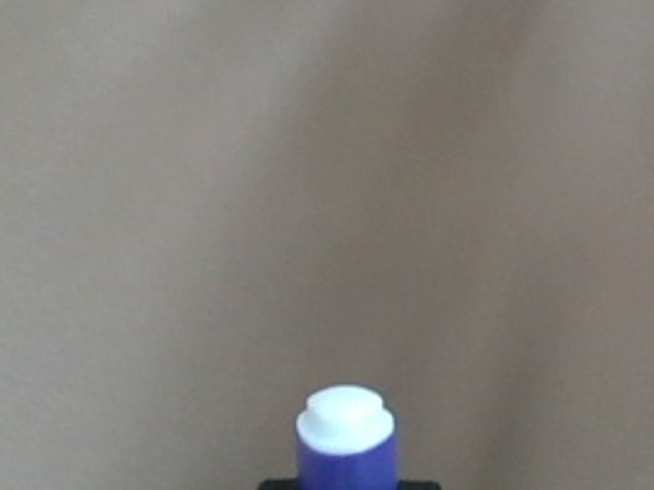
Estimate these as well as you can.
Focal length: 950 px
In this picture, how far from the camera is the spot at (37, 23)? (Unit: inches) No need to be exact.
14in
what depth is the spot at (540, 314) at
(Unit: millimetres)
356mm
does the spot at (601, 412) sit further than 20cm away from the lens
yes
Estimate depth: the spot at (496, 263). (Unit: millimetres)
359mm
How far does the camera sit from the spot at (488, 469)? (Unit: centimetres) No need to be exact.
33cm
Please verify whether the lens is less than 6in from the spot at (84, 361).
no
